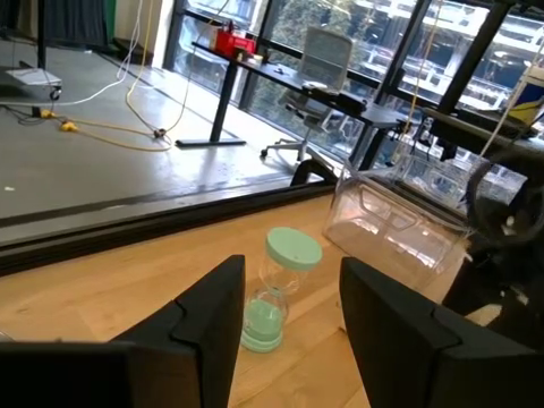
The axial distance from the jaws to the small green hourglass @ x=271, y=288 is 15.4cm.
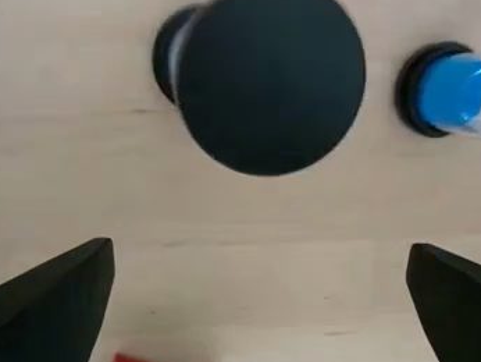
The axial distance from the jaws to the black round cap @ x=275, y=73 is 0.6cm.
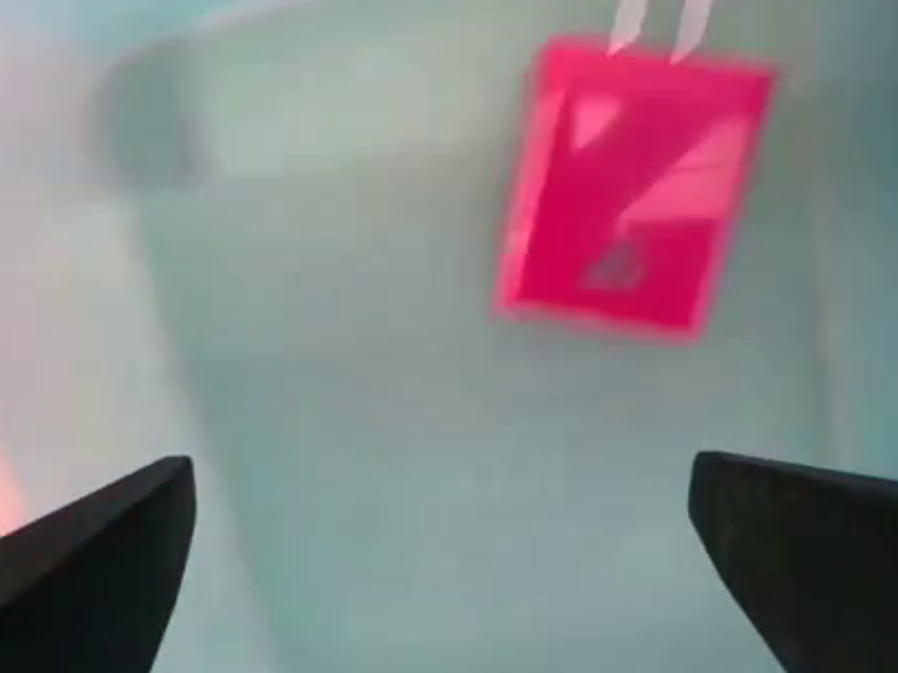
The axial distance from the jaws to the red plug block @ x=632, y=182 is 5.2cm.
